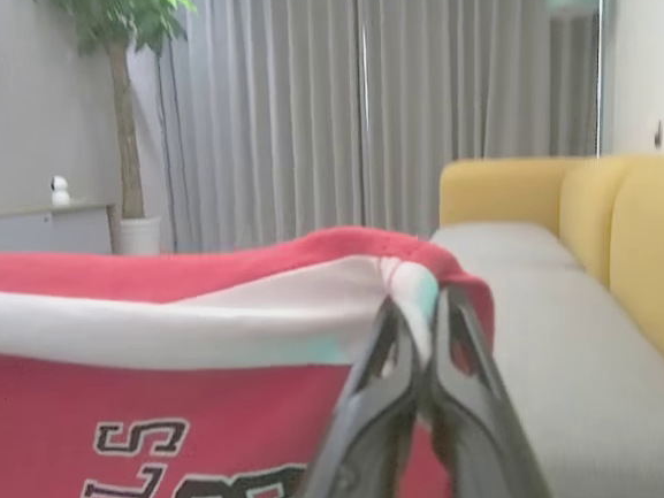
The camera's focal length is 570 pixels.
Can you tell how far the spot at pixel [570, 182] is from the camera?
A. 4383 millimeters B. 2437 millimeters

B

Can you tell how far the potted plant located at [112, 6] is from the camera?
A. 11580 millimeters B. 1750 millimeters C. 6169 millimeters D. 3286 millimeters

D

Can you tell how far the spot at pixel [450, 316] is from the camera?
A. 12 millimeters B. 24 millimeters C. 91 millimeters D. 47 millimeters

C

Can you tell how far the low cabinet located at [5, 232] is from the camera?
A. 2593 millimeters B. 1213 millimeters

A

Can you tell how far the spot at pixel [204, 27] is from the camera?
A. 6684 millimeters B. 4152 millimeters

B

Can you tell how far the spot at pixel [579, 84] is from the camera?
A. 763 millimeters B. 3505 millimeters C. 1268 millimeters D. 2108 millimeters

B

